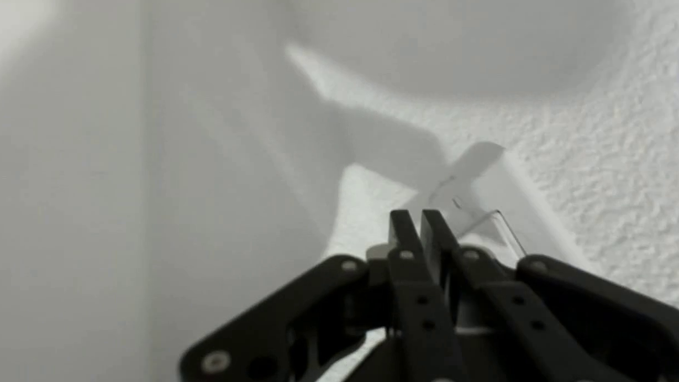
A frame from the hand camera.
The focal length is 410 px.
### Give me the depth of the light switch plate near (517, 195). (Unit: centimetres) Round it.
19 cm

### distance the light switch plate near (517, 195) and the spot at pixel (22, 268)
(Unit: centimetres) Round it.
19 cm

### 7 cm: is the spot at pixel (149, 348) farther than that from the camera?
yes

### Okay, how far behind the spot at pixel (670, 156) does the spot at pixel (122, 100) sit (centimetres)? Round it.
3 cm

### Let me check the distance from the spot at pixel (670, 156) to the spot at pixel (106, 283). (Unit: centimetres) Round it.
20 cm

